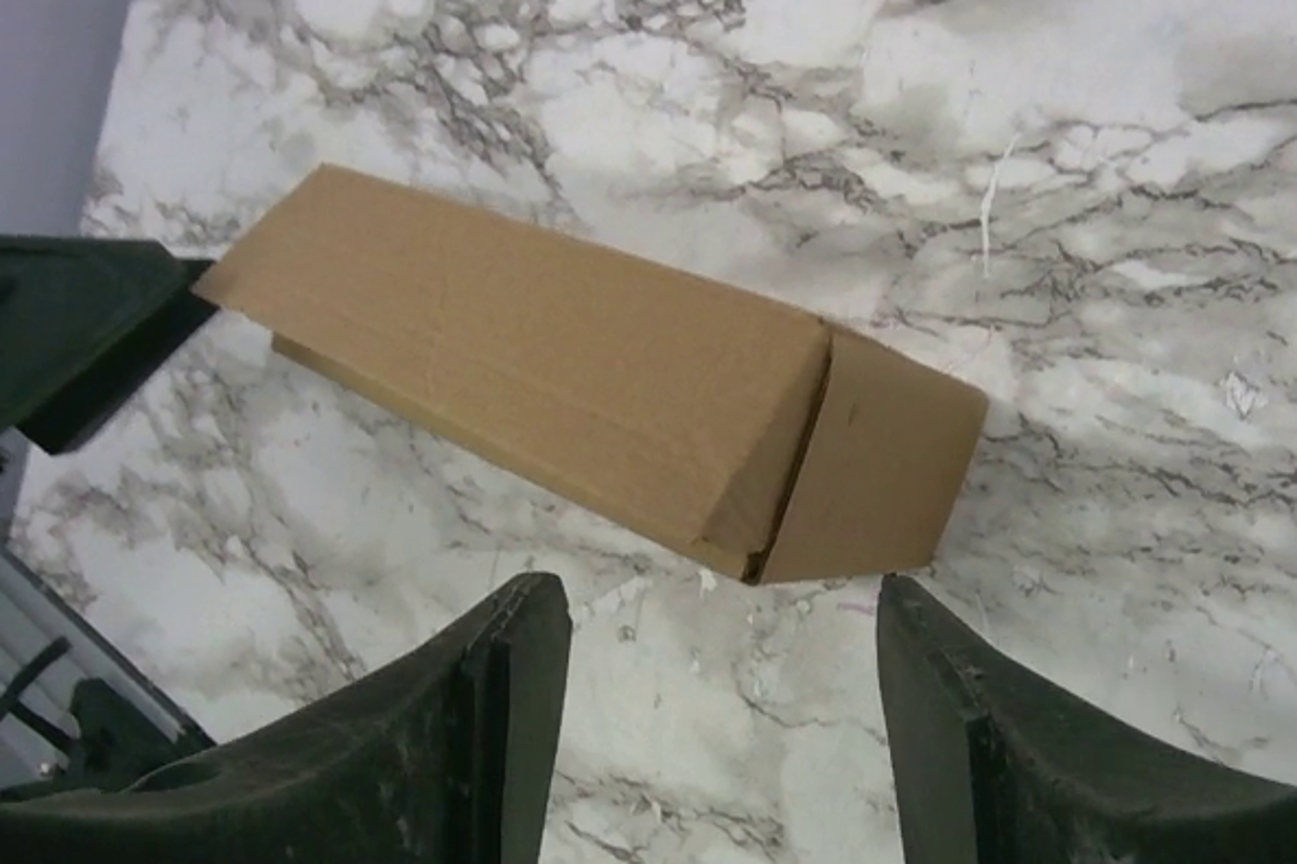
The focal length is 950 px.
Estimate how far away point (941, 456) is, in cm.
23.9
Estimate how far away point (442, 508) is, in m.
0.37
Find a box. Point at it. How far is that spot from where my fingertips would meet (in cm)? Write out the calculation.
Where the fingertips would meet: pixel (720, 596), depth ≈ 14.9 cm
Box: pixel (738, 427), depth ≈ 17.7 cm
Forward = object depth - fingertip depth = 17.7 - 14.9 = 2.8 cm
Right of the fingertips ≈ 0.2 cm
Down from the fingertips ≈ -2.8 cm
Total distance = √(forward² + right² + down²) = √(2.8² + 0.2² + (-2.8)²) = 4.0 cm
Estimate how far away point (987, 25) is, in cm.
26.5
